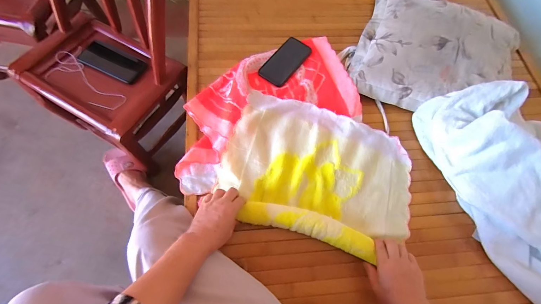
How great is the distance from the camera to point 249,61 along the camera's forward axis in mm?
665

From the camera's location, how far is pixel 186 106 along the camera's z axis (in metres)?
0.600

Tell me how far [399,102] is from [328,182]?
0.947ft

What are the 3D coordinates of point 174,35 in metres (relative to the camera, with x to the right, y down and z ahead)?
(-0.415, -0.502, 1.104)

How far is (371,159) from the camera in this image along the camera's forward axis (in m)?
0.598

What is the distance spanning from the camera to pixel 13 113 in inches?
33.43

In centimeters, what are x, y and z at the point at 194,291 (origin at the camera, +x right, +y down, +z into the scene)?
(-10.8, 19.8, 36.2)

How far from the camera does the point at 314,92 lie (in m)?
0.660

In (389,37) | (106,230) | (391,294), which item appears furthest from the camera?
(106,230)

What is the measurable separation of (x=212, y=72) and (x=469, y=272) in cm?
73.7

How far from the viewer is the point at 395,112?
2.192 ft

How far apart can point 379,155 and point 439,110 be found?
167 mm

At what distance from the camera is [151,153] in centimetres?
79.9

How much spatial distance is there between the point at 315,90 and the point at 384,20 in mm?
287

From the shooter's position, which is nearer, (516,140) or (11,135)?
(516,140)

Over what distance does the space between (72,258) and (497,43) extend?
4.254ft

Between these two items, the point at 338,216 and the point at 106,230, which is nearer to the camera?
the point at 338,216

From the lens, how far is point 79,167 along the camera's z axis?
34.15 inches

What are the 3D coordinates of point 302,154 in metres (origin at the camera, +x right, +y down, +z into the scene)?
(0.074, 0.005, 0.588)

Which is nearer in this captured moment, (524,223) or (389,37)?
(524,223)

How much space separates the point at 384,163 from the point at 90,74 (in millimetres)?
780

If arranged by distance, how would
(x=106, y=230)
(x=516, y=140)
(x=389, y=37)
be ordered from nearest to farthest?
(x=516, y=140)
(x=389, y=37)
(x=106, y=230)

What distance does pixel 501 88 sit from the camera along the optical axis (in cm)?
56.9
